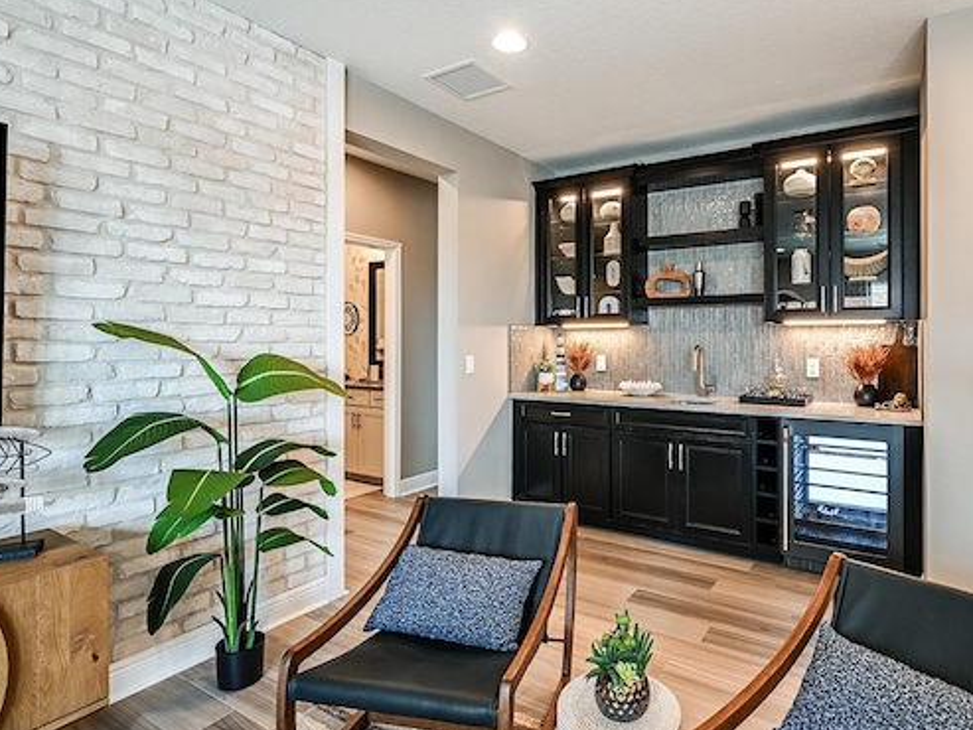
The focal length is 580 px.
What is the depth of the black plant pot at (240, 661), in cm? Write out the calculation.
Endpoints: (255, 631), (255, 684)
Real size ≈ 20.9 cm
Size in the image = 684 - 631 = 53 px
Distance from the camera = focal length · real size / size in the image = 580 · 20.9 / 53 = 228.7 cm
